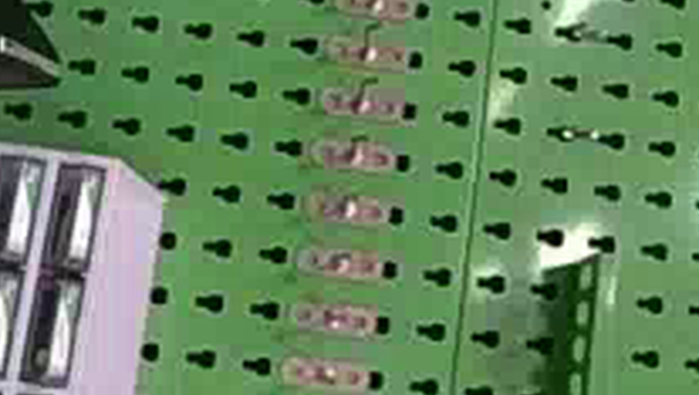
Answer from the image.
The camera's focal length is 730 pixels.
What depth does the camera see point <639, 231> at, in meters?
About 0.757m

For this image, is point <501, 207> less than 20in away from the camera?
Nope

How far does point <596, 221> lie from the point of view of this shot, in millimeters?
About 758mm

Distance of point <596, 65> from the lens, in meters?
About 0.789m

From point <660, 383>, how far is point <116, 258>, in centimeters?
About 54.4cm

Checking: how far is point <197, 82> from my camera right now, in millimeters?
About 791mm

